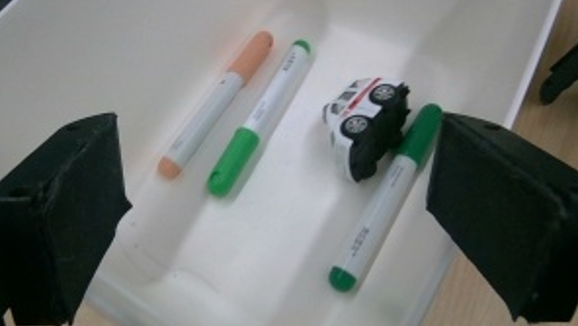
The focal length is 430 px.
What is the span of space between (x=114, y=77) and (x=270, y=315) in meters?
0.16

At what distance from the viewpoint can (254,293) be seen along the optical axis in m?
0.24

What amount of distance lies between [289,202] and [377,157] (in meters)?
0.06

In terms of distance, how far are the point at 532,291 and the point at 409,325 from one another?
0.03m

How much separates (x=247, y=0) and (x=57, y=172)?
26.4 centimetres

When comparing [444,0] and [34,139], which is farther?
[444,0]

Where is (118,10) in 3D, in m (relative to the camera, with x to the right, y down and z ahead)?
(-0.089, -0.080, 0.212)

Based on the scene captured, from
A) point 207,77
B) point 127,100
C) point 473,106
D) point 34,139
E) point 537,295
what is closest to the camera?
point 537,295

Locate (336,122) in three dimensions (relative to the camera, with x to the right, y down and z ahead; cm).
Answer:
(2.7, -2.4, 24.9)

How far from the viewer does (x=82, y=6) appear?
191 mm

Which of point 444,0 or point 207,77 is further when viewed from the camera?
point 207,77

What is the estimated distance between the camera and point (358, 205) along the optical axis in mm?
267

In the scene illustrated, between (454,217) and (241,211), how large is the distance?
7.18 inches

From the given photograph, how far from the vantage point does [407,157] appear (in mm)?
257

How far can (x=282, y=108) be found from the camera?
0.983 ft

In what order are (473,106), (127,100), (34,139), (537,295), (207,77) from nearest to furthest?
(537,295) < (34,139) < (127,100) < (473,106) < (207,77)

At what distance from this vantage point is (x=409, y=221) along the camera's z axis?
25.6 cm

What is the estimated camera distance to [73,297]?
0.08 meters

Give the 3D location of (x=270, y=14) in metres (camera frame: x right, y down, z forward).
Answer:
(-0.015, -0.115, 0.326)

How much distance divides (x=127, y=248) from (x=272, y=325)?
100mm

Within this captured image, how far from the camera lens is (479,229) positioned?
0.303ft

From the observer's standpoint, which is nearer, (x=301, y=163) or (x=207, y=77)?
(x=301, y=163)

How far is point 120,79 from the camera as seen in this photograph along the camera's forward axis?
0.23m
